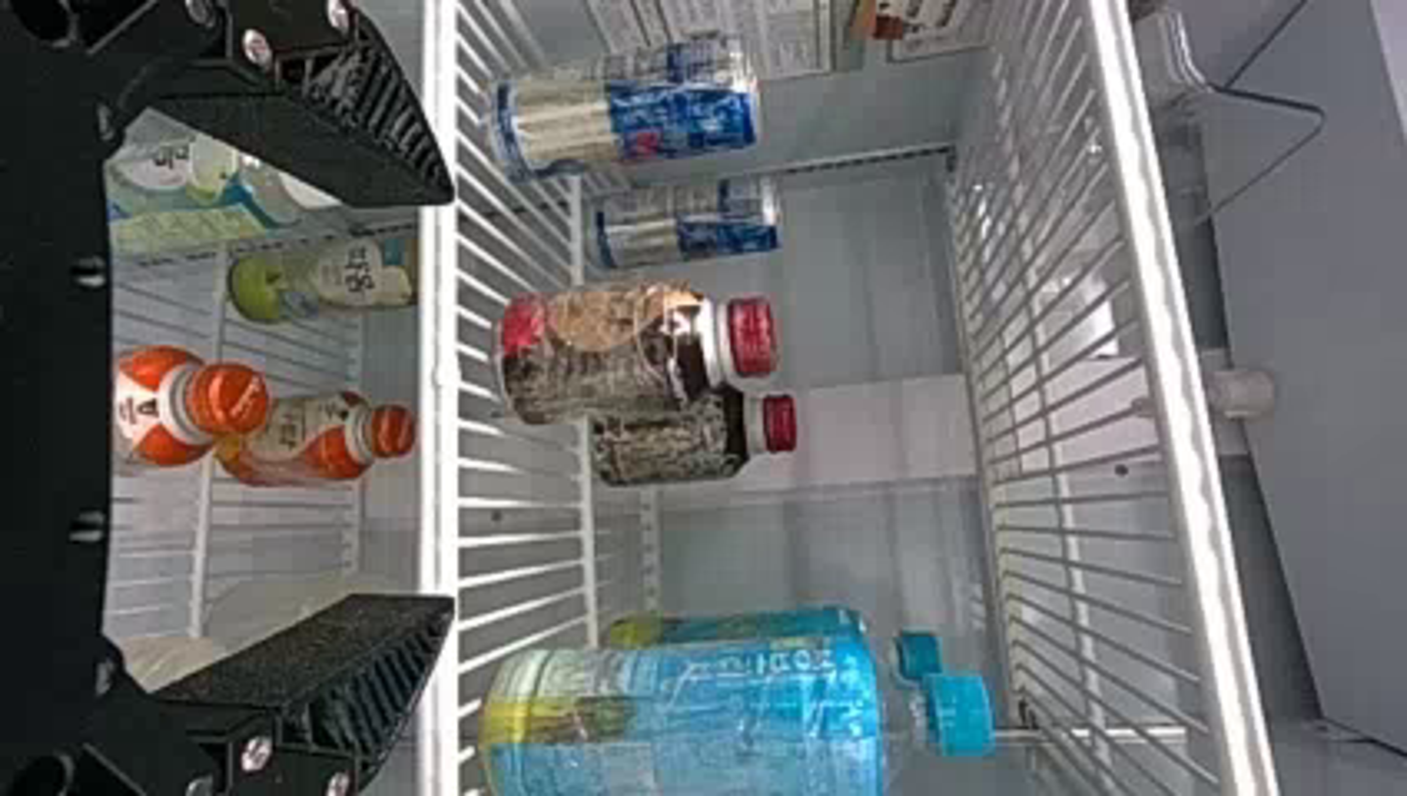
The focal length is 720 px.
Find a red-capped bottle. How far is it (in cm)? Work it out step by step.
Position in the image: (187, 402)
Endpoints: (190, 356), (190, 459)
Size in the image = 459 - 356 = 103 px
True size ≈ 5.5 cm
Depth = focal length × true size / size in the image = 720 × 5.5 / 103 = 38.4 cm
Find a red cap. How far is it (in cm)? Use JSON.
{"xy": [748, 310], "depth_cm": 33.7}
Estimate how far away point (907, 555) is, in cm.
59.7
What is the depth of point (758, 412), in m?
0.46
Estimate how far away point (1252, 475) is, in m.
0.54
